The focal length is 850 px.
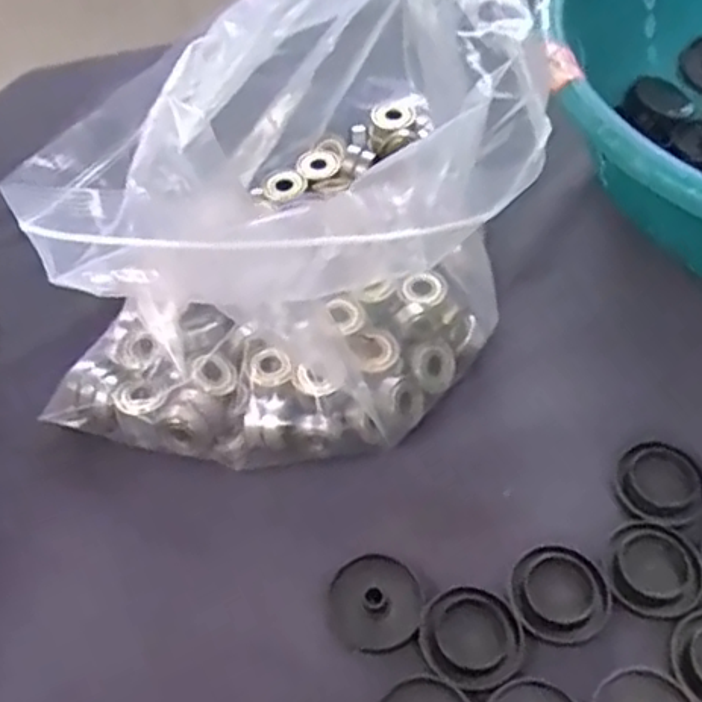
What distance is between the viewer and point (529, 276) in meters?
0.38

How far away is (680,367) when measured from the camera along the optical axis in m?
0.35

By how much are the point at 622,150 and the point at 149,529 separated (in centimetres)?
22.4

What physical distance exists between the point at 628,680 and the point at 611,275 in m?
0.18

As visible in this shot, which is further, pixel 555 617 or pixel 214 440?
pixel 214 440

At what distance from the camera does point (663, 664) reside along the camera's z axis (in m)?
0.28

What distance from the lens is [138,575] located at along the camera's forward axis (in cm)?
30.1

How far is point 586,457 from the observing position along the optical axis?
325 mm

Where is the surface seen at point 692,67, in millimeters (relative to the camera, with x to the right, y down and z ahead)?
(186, -155, 458)

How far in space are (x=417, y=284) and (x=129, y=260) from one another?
12.7 cm

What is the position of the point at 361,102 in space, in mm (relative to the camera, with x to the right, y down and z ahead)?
(5, -121, 406)

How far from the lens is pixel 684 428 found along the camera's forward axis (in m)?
0.33

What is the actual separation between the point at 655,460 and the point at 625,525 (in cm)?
3.1

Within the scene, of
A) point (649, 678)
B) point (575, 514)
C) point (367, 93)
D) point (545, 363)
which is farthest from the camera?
point (367, 93)

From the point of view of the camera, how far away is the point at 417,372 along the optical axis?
0.34 m

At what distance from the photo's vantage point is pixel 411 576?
29.6cm

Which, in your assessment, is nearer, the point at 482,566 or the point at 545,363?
the point at 482,566

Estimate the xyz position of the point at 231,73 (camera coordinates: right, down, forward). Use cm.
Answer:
(-3.9, -9.0, 26.8)

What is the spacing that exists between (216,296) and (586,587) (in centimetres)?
16.1

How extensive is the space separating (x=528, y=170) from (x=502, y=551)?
0.430 ft

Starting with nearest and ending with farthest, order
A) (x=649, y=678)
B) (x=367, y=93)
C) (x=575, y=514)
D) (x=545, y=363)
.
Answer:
(x=649, y=678), (x=575, y=514), (x=545, y=363), (x=367, y=93)

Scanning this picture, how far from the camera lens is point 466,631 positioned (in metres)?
0.28
